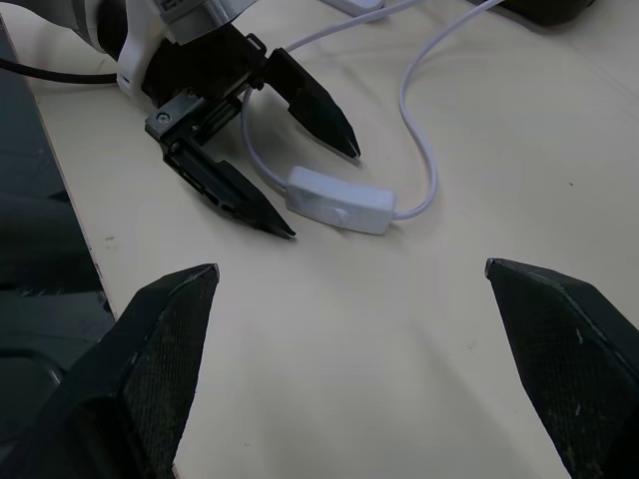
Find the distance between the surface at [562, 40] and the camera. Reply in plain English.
Around 13.0 in.
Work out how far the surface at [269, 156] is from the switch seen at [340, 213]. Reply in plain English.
Roughly 2.6 in.
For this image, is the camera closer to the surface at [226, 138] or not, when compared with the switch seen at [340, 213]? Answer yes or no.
No.
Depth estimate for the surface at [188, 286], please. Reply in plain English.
It's 3.3 in away.
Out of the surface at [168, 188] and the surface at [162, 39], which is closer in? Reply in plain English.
The surface at [162, 39] is the nearer one.
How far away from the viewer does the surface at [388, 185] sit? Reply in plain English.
Roughly 9.4 in from the viewpoint.
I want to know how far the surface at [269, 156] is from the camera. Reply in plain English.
It's about 9.4 in away.
